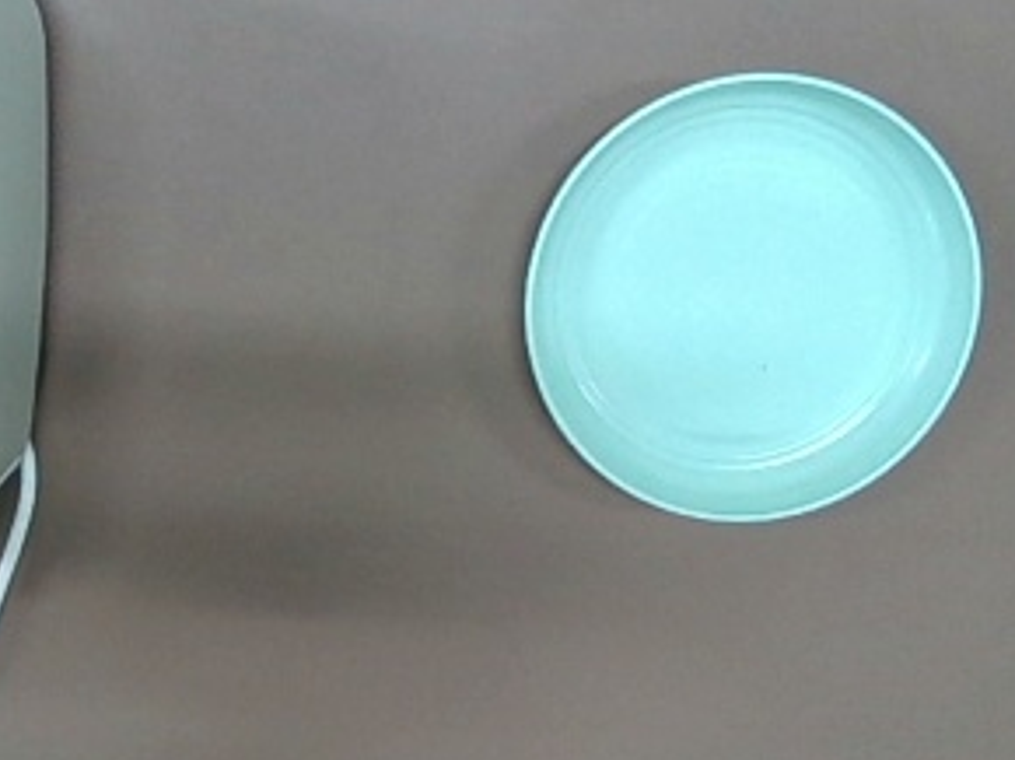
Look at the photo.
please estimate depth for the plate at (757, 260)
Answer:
60.2 cm
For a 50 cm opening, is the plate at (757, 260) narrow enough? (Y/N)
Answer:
Y
